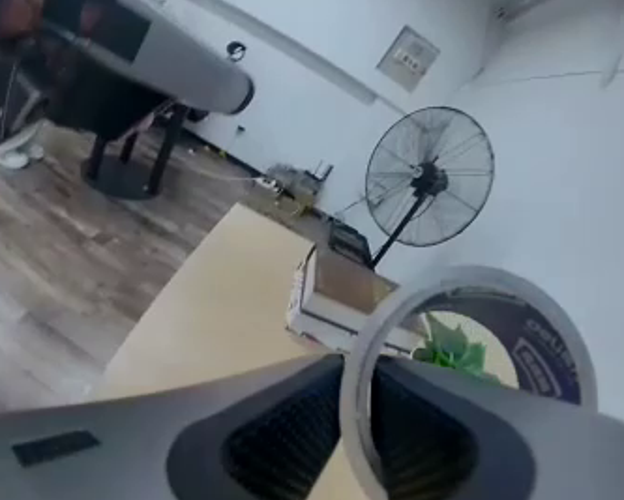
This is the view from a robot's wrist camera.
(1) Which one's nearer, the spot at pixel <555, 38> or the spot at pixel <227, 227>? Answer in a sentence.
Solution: The spot at pixel <227, 227> is closer to the camera.
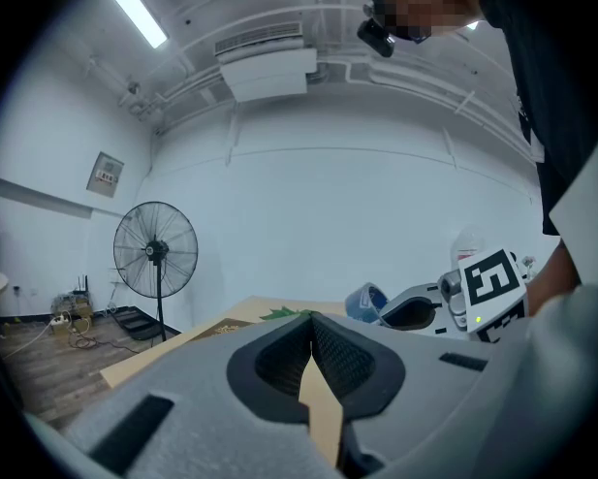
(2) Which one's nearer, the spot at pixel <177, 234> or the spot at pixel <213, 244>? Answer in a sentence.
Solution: The spot at pixel <177, 234> is closer to the camera.
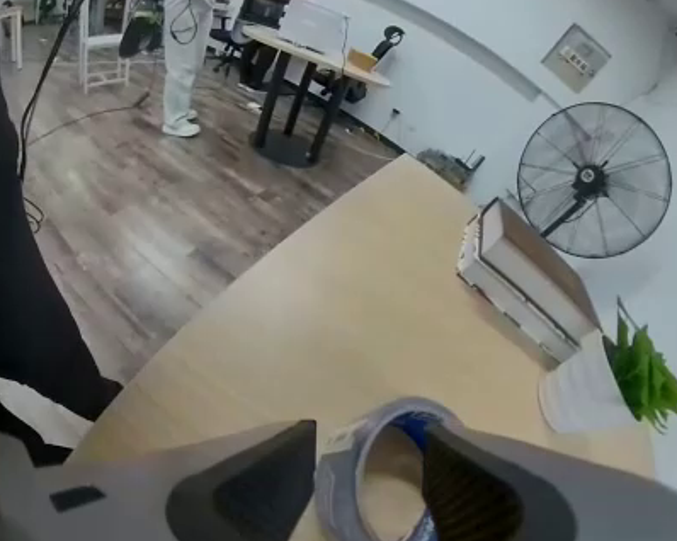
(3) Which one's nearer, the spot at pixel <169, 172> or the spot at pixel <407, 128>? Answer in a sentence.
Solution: The spot at pixel <169, 172> is closer to the camera.
